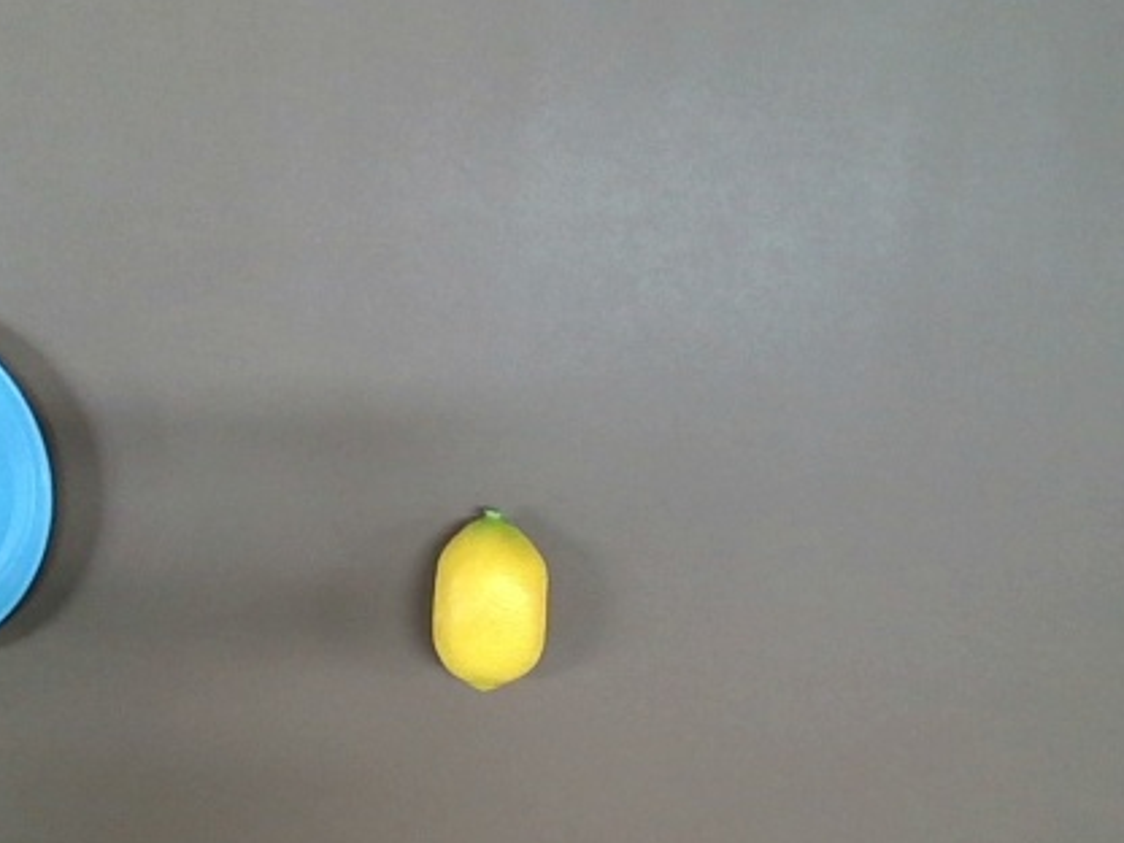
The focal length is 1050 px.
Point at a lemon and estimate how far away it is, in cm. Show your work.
Position in the image: (490, 579)
Edge pixels: (490, 509), (490, 687)
Apparent size = 687 - 509 = 178 px
Real size ~ 9.0 cm
Distance = focal length * real size / apparent size = 1050 * 9.0 / 178 = 53.1 cm
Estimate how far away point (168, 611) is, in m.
0.57
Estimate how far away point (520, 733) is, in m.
0.58
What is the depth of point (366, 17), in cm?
51.9
